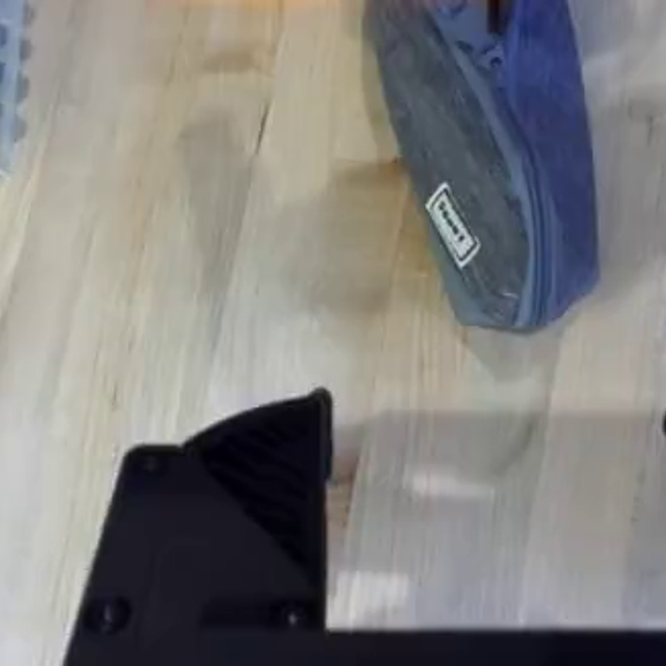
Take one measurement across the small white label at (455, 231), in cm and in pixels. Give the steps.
Actual size ≈ 3.7 cm
Edges: (434, 193), (470, 259)
Apparent size = √((470 − 434)² + (259 − 193)²) = 75 px
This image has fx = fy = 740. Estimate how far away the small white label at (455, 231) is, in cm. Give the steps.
Depth = focal length × actual size / apparent size = 740 × 3.7 / 75 = 36.5 cm
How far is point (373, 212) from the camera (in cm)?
40.9
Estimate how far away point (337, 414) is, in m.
0.396
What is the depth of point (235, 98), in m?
0.436
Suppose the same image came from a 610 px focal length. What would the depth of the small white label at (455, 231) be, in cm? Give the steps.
Depth = focal length × actual size / apparent size = 610 × 3.7 / 75 = 30.1 cm
